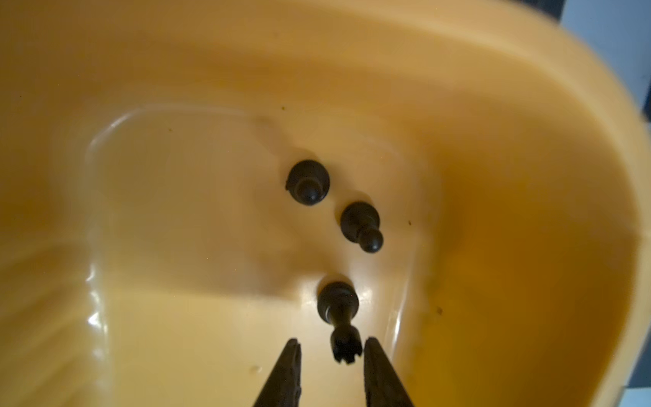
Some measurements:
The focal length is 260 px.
* **camera-to-surface at x=34, y=297 distance:** 8.9cm
* **camera-to-surface at x=468, y=183 distance:** 7.8cm
* **camera-to-surface at x=322, y=211 distance:** 10.2cm
* **camera-to-surface at x=89, y=100 distance:** 7.9cm
